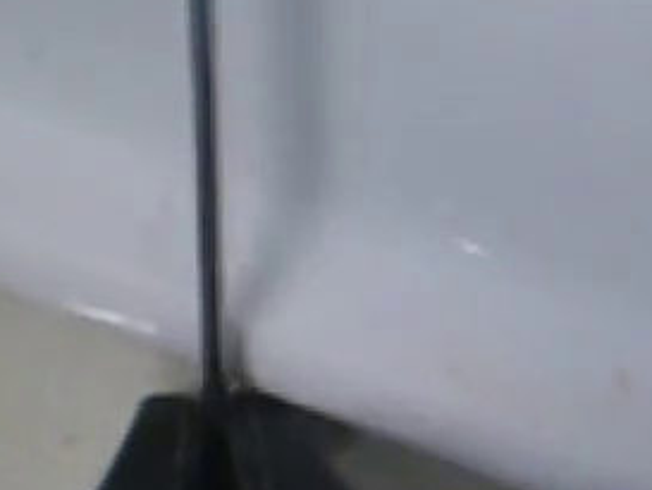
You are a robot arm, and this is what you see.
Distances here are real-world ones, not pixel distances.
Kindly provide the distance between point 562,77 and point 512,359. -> 2.9 cm
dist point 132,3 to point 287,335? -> 3.7 cm
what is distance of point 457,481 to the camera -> 13.0 cm
